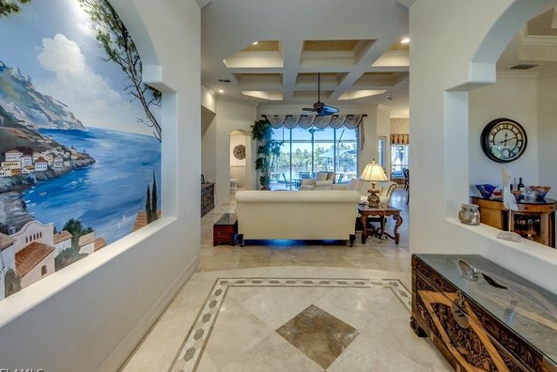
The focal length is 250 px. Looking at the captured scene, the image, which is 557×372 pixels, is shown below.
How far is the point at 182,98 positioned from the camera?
2.60 m

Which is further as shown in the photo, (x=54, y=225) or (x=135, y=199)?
(x=135, y=199)

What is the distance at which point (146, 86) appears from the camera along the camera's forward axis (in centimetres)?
220

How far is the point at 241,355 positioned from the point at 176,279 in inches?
44.2

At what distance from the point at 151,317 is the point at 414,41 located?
3784 millimetres

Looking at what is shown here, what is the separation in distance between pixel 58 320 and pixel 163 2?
2.46 metres

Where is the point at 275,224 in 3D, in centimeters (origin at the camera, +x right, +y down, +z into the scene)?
(-5, 62, 404)

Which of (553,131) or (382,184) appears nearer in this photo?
(553,131)

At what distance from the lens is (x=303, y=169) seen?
9874 mm

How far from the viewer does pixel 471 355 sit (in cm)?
135

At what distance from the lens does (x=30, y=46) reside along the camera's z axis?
1201 mm

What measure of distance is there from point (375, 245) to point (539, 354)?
127 inches

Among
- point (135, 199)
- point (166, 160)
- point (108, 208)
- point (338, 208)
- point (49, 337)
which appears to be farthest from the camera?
point (338, 208)

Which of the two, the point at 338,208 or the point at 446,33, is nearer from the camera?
the point at 446,33

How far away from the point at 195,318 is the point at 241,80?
594 centimetres

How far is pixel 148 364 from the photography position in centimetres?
166

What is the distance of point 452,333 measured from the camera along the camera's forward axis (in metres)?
1.51

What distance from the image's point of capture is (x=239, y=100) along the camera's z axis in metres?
7.85

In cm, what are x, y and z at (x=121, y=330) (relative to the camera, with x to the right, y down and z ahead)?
(-103, 95, 167)

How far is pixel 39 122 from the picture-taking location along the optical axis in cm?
126

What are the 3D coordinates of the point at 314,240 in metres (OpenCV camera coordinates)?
(0.59, 0.88, 4.17)

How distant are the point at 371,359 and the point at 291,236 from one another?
2407 millimetres

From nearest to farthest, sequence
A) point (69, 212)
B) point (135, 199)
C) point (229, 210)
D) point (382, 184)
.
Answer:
1. point (69, 212)
2. point (135, 199)
3. point (229, 210)
4. point (382, 184)
